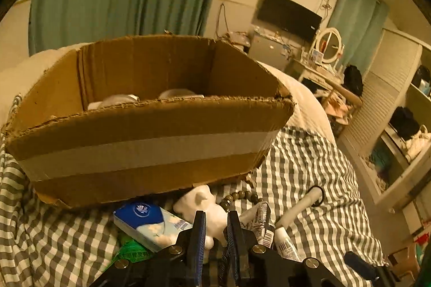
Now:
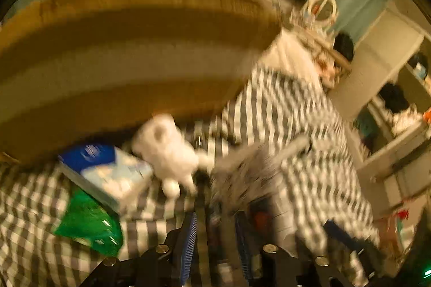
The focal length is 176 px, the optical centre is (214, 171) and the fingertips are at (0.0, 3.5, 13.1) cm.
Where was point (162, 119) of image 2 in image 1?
[200, 187]
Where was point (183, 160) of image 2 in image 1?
[217, 219]
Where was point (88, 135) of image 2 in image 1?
[138, 196]
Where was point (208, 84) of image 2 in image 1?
[237, 160]
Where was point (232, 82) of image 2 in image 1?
[255, 153]
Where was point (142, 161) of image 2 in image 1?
[182, 219]
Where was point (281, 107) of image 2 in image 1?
[297, 164]
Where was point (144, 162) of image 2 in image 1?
[184, 220]
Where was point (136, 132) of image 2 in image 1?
[179, 198]
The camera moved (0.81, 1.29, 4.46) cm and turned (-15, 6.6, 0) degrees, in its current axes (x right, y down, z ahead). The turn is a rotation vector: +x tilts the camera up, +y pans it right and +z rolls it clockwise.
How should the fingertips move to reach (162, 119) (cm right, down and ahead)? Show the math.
Same point in image 1: (200, 187)
Lens distortion: too large to triangulate
Depth ~ 14.7 cm
Right of the camera ~ -4.7 cm
Down from the camera ~ -4.7 cm
From the fingertips = (right, down, depth) - fingertips = (-4.7, -4.7, 14.7) - (0.0, 3.5, 13.1) = (-4.7, -8.2, 1.6) cm
Between the fingers? no
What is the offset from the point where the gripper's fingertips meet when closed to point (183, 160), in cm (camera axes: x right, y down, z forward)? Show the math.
Same point in image 1: (217, 219)
Lens distortion: small
Corrected for the turn = (217, 219) rotated by (15, -6.6, 0) degrees = (197, 172)
Parallax in x = 197 - 183 = 14 px
Pixels from centre = 197 - 214 = -17 px
Depth = (focal length * move right - pixels from centre * move ahead) / parallax = (176 * 0.81 - (-17) * 4.46) / 14 = (142.56 - (-75.82)) / 14 = 218.38 / 14 = 15.6 cm
Right of the camera = (x - centre x) * depth / focal length = (183 - 214) * 15.6 / 176 = -2.7 cm
Down from the camera = (y - centre y) * depth / focal length = (160 - 171) * 15.6 / 176 = -1.0 cm
From the fingertips = (right, down, depth) - fingertips = (-2.7, -1.0, 15.6) - (0.0, 3.5, 13.1) = (-2.7, -4.5, 2.5) cm
Between the fingers? no
